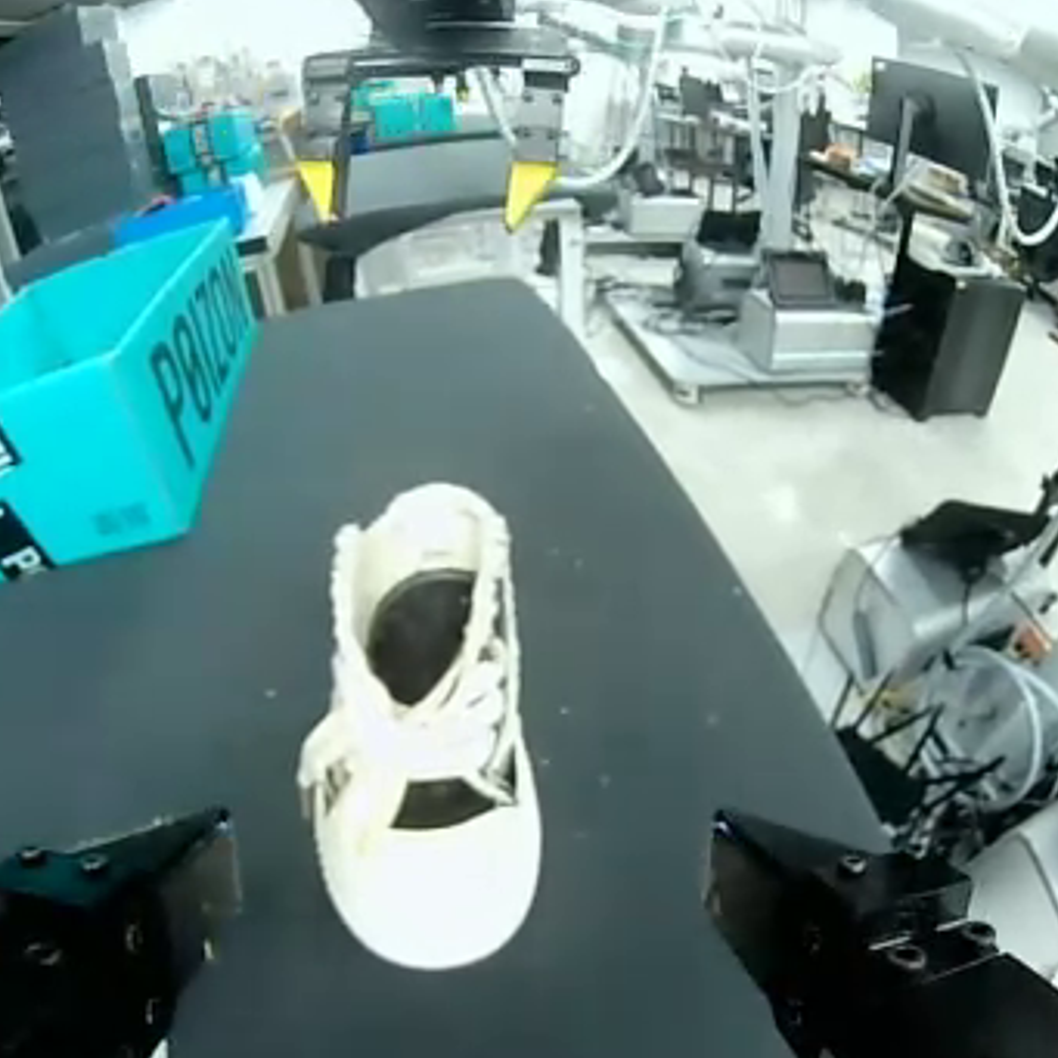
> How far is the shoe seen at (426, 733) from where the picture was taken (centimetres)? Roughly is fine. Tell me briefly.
The shoe seen at (426, 733) has a depth from the camera of 25 centimetres.
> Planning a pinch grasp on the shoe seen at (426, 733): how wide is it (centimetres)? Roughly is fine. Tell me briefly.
The shoe seen at (426, 733) has a width of 9 centimetres.
